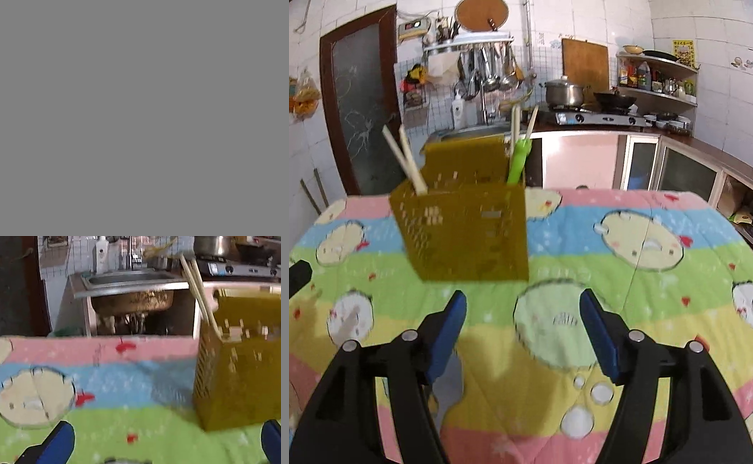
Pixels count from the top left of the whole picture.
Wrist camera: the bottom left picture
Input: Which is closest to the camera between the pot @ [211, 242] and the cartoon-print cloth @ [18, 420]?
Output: The cartoon-print cloth.
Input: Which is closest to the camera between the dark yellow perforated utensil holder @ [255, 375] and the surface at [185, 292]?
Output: The dark yellow perforated utensil holder @ [255, 375].
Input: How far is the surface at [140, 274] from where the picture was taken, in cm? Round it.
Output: 129 cm.
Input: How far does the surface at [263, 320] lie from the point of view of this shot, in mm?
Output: 284 mm.
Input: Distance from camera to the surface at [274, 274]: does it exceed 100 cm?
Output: Yes.
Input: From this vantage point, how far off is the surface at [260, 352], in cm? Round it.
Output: 22 cm.
